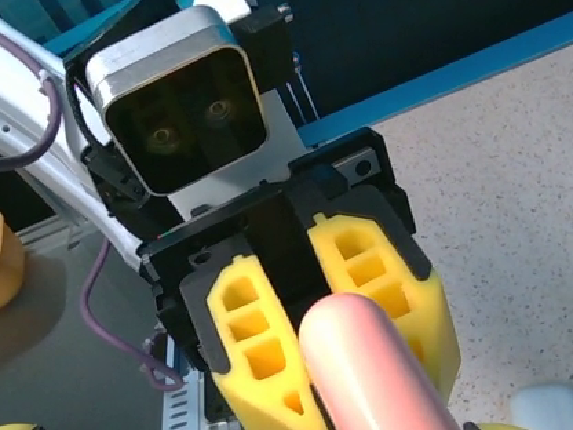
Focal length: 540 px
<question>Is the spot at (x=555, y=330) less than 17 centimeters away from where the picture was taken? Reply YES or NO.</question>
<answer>NO</answer>
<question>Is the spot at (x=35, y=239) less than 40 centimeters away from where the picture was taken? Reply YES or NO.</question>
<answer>NO</answer>
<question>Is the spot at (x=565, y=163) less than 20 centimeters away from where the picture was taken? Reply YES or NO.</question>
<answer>NO</answer>
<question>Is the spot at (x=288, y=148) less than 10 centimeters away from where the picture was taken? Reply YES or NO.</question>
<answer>NO</answer>
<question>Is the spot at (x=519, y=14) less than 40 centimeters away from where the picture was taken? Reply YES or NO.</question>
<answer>NO</answer>
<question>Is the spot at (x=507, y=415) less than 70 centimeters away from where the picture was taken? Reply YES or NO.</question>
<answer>YES</answer>
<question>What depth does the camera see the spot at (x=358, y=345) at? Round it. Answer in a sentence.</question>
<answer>I'd say 11 centimeters.</answer>
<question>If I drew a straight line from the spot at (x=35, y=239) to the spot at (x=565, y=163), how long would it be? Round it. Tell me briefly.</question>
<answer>Estimated: 73 centimeters.</answer>
